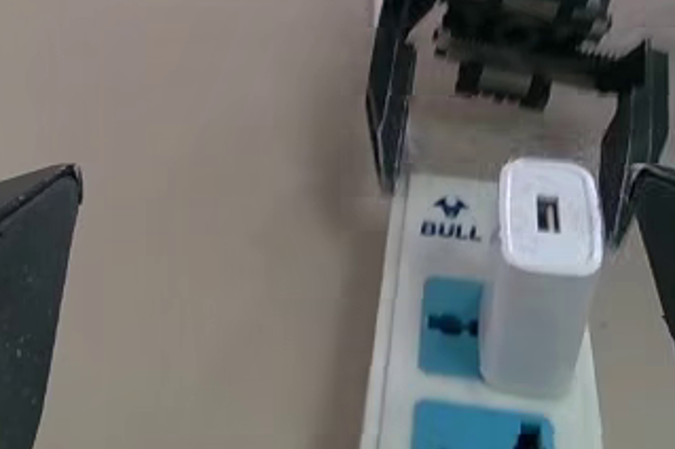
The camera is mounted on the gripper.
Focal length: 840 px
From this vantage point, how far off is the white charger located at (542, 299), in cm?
19.3 cm
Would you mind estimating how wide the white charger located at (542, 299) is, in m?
0.024 m
